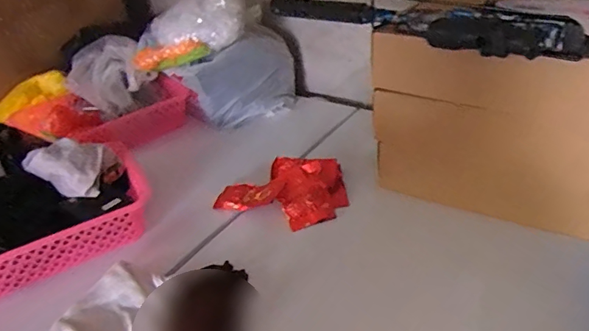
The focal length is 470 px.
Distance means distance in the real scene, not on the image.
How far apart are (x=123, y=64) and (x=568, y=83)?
83.9 cm

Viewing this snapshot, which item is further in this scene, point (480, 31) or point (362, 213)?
point (362, 213)

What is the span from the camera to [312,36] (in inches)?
41.85

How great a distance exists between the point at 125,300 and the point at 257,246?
0.588 feet

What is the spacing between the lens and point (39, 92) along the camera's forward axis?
1023 millimetres

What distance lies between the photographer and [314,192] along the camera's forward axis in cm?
72.5

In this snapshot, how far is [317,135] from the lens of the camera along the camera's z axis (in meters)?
0.91

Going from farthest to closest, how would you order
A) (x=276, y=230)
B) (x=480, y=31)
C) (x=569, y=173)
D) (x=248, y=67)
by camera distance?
(x=248, y=67), (x=276, y=230), (x=569, y=173), (x=480, y=31)

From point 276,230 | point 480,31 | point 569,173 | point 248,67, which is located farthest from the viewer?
point 248,67

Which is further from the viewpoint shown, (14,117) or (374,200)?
(14,117)

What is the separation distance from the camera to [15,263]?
624 millimetres

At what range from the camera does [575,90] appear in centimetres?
51.9

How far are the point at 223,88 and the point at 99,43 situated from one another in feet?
1.00

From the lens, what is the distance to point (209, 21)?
87.0 centimetres

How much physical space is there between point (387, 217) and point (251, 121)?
419mm

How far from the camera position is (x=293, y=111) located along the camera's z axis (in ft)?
3.32

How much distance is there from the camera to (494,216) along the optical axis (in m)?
0.67

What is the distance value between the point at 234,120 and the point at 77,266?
41.5cm

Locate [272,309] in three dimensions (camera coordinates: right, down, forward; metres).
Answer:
(-0.025, 0.172, 0.573)

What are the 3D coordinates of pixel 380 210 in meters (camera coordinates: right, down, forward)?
(0.127, 0.066, 0.687)

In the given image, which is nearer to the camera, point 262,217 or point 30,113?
point 262,217

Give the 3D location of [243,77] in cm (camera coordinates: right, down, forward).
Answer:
(-10.1, -17.8, 97.0)

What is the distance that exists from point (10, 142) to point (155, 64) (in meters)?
0.30
